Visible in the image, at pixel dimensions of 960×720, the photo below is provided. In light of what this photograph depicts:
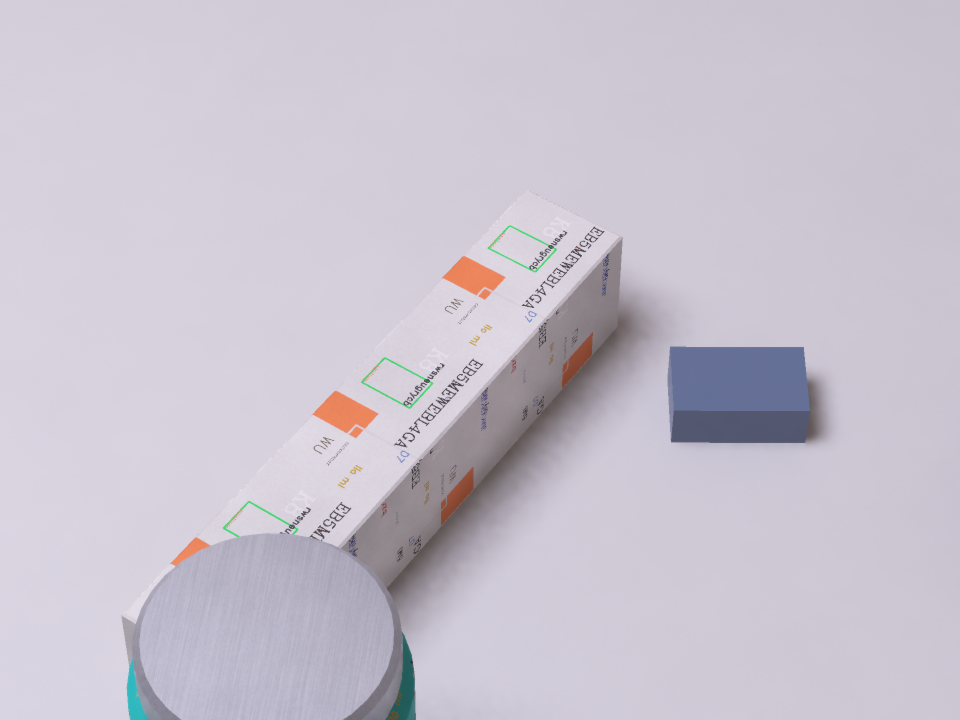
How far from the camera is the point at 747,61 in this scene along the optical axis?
1.004 metres

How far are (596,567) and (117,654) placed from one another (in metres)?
0.146

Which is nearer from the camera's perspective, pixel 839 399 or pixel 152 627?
pixel 152 627

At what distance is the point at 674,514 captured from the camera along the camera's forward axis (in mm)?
871

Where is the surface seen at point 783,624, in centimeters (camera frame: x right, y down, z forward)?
(9.1, 7.9, 84.4)

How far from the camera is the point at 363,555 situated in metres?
0.824

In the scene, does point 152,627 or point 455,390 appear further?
point 455,390

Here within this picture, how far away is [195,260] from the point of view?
940mm

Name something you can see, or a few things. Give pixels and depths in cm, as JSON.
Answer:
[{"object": "block", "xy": [738, 395], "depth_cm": 88.2}]

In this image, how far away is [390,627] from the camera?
27.86 inches

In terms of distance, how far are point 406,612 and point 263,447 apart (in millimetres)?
78

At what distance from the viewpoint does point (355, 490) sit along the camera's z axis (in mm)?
821

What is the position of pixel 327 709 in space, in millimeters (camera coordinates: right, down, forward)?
(-37, 86, 692)

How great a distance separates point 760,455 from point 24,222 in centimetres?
26.1

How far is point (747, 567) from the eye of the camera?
858 millimetres

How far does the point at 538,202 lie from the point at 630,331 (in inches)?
2.21

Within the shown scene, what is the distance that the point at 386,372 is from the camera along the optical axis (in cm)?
85.0

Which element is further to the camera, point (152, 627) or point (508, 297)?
point (508, 297)
